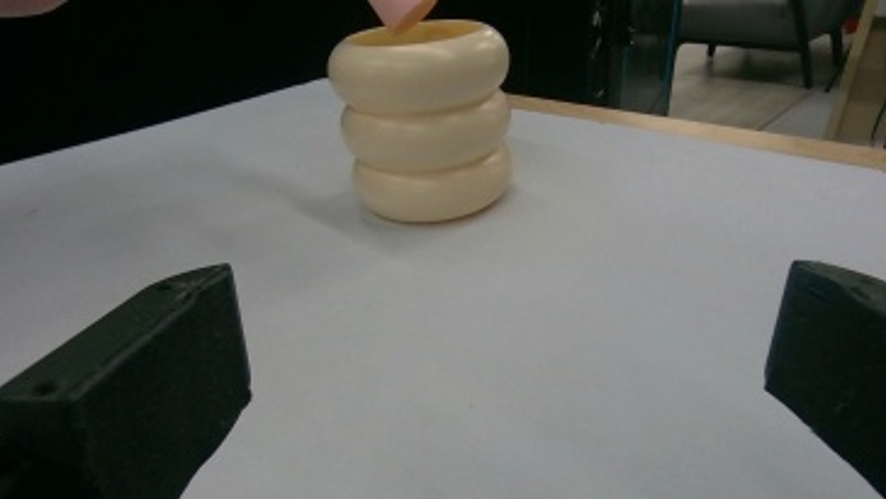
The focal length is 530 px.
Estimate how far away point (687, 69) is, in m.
3.421
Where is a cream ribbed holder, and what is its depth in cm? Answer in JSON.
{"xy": [417, 79], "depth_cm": 26.6}
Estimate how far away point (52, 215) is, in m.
0.375
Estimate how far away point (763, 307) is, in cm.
22.8
